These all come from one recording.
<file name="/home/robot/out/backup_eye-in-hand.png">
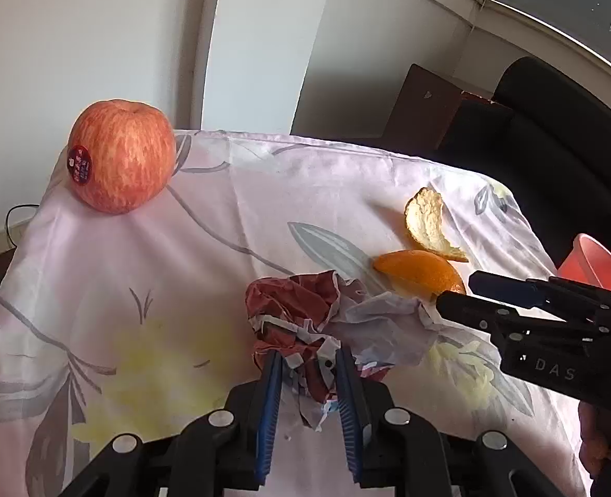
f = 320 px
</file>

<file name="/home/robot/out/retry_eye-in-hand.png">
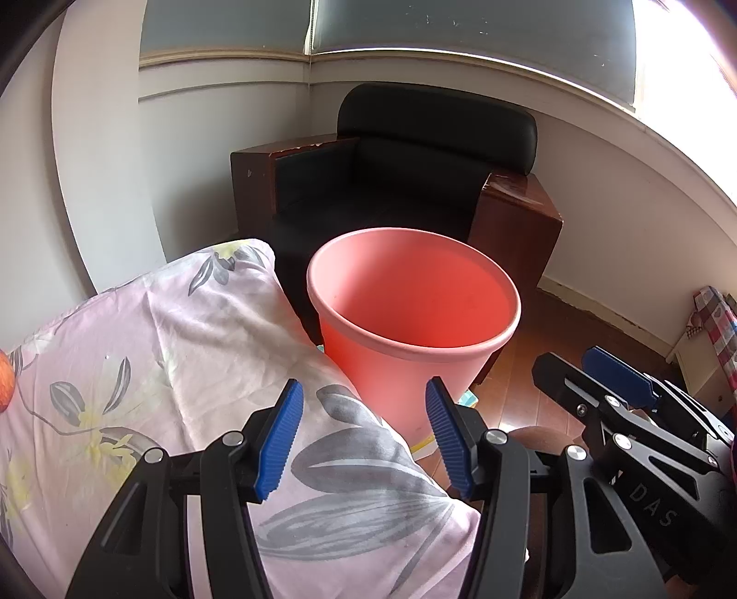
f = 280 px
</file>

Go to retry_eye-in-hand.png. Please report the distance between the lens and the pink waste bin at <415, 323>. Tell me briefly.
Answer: Estimated at 428 mm.
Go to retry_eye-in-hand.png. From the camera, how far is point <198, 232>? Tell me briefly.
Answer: Depth: 1062 mm.
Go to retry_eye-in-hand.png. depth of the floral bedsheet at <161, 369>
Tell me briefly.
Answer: 208 mm.
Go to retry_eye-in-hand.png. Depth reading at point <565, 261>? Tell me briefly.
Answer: Approximately 1075 mm.
